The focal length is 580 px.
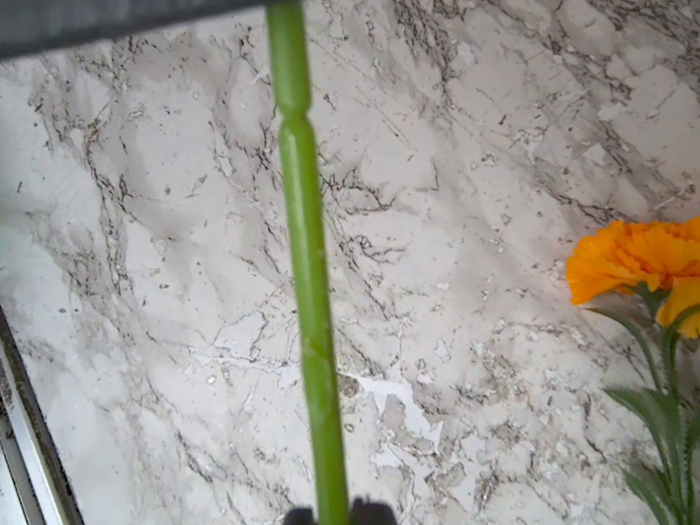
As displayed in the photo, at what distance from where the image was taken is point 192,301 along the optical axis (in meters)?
0.327

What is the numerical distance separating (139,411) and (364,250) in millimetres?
148

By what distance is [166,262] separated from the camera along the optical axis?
0.335 meters

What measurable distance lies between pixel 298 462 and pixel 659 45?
0.889 feet

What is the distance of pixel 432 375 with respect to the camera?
0.961 ft

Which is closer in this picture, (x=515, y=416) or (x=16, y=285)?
(x=515, y=416)

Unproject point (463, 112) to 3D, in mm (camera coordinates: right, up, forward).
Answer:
(62, 77, 317)

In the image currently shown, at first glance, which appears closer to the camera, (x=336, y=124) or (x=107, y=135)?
(x=336, y=124)

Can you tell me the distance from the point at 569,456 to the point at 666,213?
117mm

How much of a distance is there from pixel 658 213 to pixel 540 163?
58mm

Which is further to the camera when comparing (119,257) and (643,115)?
(119,257)

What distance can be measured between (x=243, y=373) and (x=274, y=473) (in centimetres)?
4.9

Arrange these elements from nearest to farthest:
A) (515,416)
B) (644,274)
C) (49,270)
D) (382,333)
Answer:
(644,274)
(515,416)
(382,333)
(49,270)

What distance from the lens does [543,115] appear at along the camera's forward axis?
307 millimetres

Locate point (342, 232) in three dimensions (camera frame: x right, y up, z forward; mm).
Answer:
(-5, 16, 316)

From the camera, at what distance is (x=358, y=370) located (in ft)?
0.986

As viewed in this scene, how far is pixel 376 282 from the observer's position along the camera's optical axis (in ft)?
1.009

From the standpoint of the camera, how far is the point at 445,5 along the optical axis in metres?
0.332

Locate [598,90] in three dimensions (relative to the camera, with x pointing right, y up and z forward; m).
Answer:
(0.129, 0.084, 0.304)

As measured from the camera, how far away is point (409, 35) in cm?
33.2

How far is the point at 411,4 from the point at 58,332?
0.905 ft

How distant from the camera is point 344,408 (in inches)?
11.74

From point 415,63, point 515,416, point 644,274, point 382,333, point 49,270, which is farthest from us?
point 49,270
